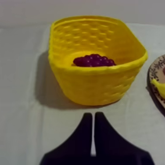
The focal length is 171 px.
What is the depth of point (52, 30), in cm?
37.6
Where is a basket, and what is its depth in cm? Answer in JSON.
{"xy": [95, 85], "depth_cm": 30.2}
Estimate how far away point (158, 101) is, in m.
0.37
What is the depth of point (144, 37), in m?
0.59
